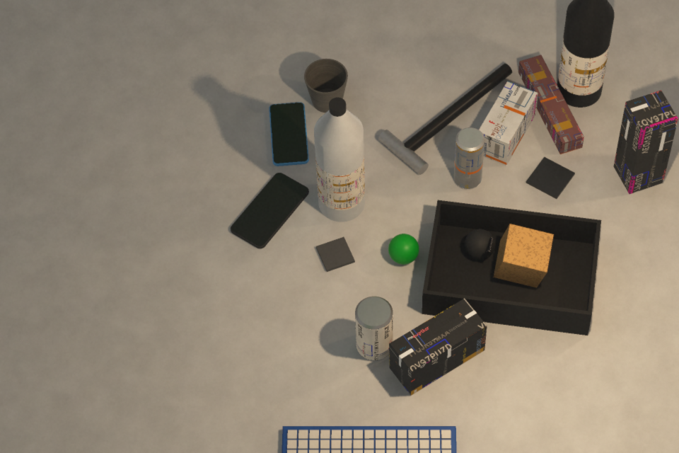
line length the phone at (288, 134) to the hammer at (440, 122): 0.29 meters
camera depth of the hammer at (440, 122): 3.38 meters
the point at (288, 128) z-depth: 3.41 meters
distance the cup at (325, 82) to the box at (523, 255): 0.59 meters
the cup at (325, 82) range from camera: 3.45 meters
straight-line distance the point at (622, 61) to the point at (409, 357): 0.83 meters
